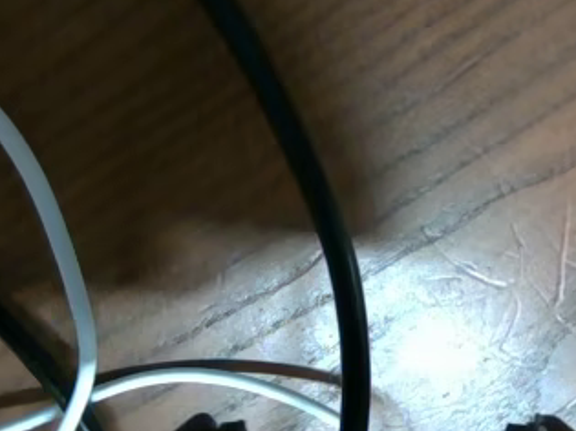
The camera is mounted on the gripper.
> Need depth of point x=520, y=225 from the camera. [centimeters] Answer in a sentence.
The distance between the lens and point x=520, y=225 is 12.7 centimeters.
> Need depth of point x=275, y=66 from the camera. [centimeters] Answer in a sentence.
The distance between the lens and point x=275, y=66 is 11.5 centimeters.
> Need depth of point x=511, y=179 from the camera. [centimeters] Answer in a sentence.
The distance between the lens and point x=511, y=179 is 12.4 centimeters.
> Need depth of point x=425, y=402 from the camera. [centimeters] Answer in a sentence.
The distance between the lens and point x=425, y=402 is 13.8 centimeters.
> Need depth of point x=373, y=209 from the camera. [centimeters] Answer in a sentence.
The distance between the lens and point x=373, y=209 is 12.4 centimeters.
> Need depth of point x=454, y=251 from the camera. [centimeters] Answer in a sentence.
The distance between the lens and point x=454, y=251 is 12.8 centimeters.
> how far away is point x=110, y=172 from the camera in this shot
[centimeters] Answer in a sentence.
The camera's distance to point x=110, y=172 comes out to 11.8 centimeters.
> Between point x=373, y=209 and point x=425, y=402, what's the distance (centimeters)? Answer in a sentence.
The distance from point x=373, y=209 to point x=425, y=402 is 5.1 centimeters.
